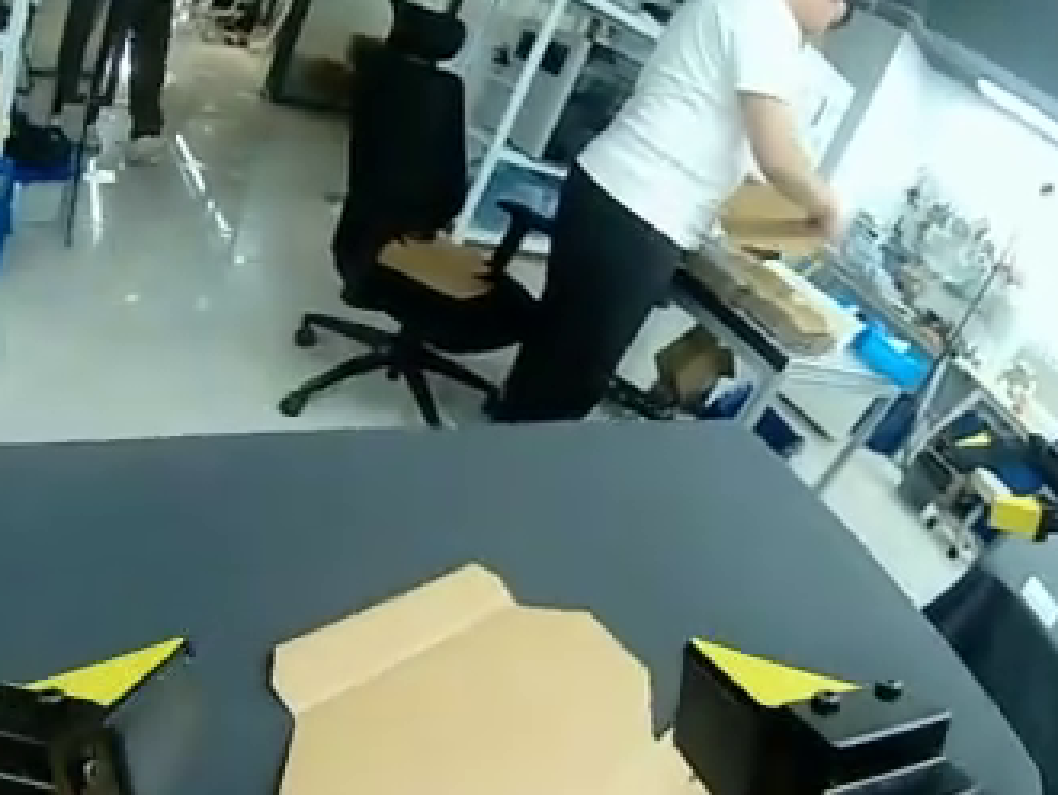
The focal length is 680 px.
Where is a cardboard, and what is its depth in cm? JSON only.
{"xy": [447, 267], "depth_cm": 175.4}
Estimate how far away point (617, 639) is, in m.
0.47
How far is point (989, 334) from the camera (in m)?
3.33
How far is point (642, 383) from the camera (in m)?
2.65
